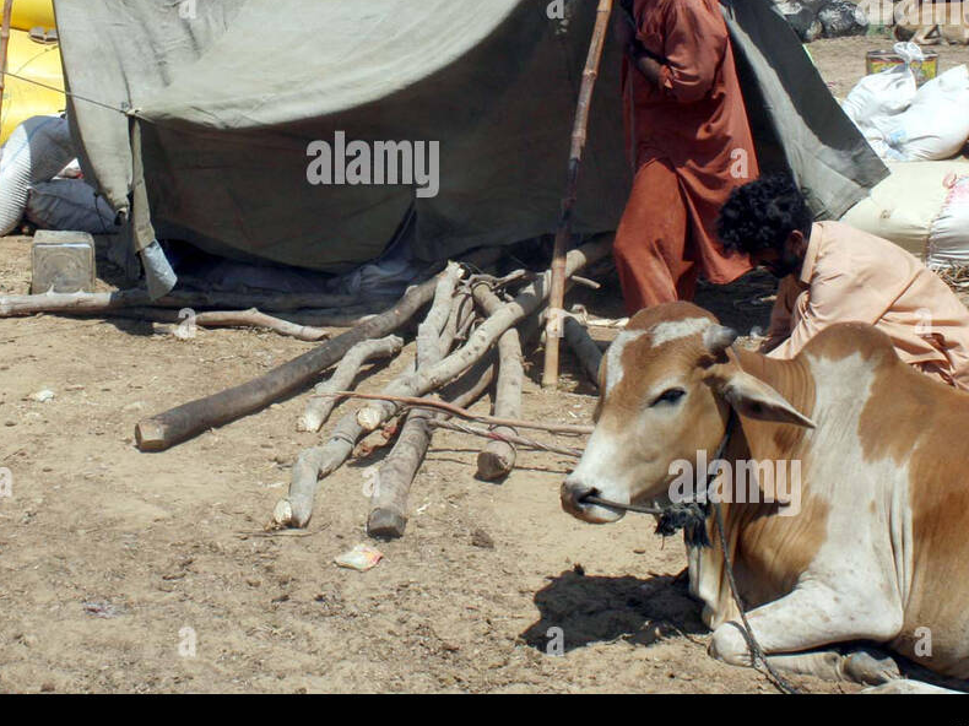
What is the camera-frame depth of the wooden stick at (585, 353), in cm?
578.1
